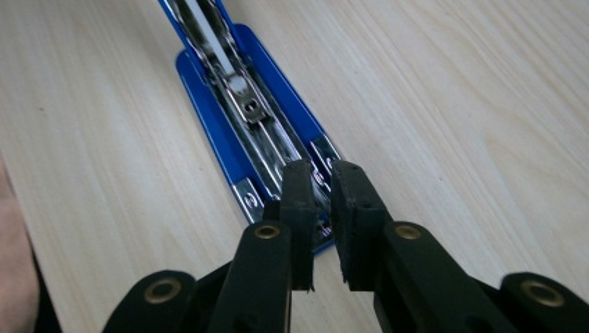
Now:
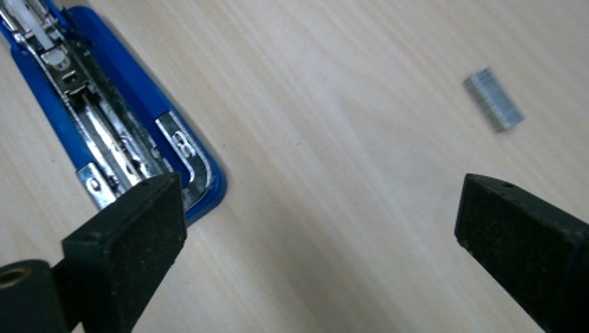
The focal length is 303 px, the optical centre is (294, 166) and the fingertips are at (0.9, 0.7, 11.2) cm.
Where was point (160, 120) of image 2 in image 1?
[315, 143]
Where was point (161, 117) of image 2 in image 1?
[316, 140]
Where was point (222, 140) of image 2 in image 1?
[364, 167]
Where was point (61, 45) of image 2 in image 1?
[242, 71]
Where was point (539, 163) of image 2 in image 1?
out of view
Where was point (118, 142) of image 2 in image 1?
[278, 163]
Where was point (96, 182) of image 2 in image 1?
[252, 197]
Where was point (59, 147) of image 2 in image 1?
[207, 157]
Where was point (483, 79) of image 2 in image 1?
out of view
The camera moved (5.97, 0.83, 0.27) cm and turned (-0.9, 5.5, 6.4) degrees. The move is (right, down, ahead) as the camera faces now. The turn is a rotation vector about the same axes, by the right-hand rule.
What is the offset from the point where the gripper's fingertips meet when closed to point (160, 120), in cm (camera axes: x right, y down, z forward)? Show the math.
In image 1: (315, 143)
Lens distortion: small
Without the rotation = (315, 143) rotated by (0.9, -5.5, -6.4) degrees = (283, 138)
Disparity in x = 283 − 160 = 123 px
Pixels from centre = 283 − 294 = -11 px
Depth = (focal length × move right − pixels from centre × move ahead) / disparity = (303 × 5.97 − (-11) × 0.27) / 123 = (1808.91 − (-2.97)) / 123 = 1811.88 / 123 = 14.7 cm
Right of the camera = (x − centre x) × depth / focal length = (160 − 294) × 14.7 / 303 = -6.5 cm
Down from the camera = (y − centre y) × depth / focal length = (120 − 166) × 14.7 / 303 = -2.2 cm
From the fingertips = (right, down, depth) − fingertips = (-6.5, -2.2, 14.7) − (0.9, 0.7, 11.2) = (-7.4, -2.9, 3.5) cm
Is that point where the fingertips would close? no
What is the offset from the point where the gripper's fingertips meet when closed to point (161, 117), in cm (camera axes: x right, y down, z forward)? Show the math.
In image 1: (316, 140)
Lens distortion: small
Without the rotation = (316, 140) rotated by (0.9, -5.5, -6.4) degrees = (284, 135)
Disparity in x = 284 − 161 = 123 px
Pixels from centre = 284 − 294 = -10 px
Depth = (focal length × move right − pixels from centre × move ahead) / disparity = (303 × 5.97 − (-10) × 0.27) / 123 = (1808.91 − (-2.7)) / 123 = 1811.61 / 123 = 14.7 cm
Right of the camera = (x − centre x) × depth / focal length = (161 − 294) × 14.7 / 303 = -6.5 cm
Down from the camera = (y − centre y) × depth / focal length = (117 − 166) × 14.7 / 303 = -2.4 cm
From the fingertips = (right, down, depth) − fingertips = (-6.5, -2.4, 14.7) − (0.9, 0.7, 11.2) = (-7.4, -3.1, 3.5) cm
Is that point where the fingertips would close? no
